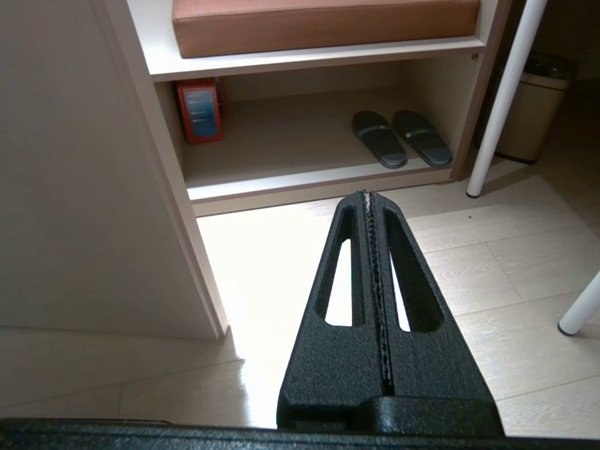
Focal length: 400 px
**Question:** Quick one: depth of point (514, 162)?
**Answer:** About 1260 mm.

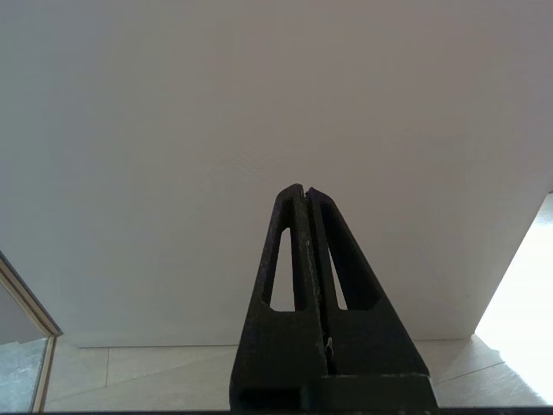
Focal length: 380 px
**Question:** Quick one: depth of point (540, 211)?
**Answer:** About 1162 mm.

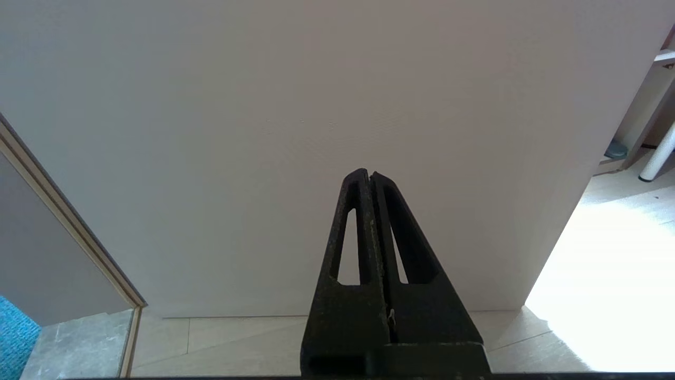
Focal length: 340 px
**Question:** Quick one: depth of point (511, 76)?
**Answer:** About 467 mm.

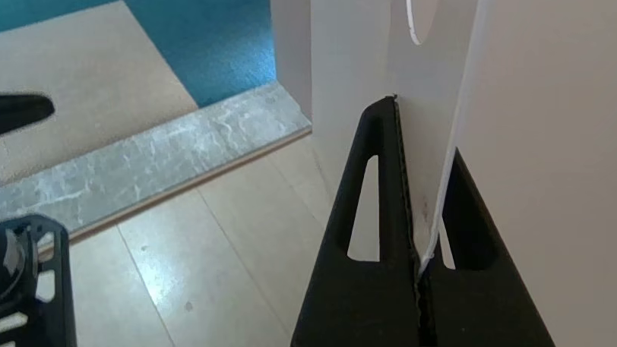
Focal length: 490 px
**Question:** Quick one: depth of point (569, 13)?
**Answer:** About 319 mm.

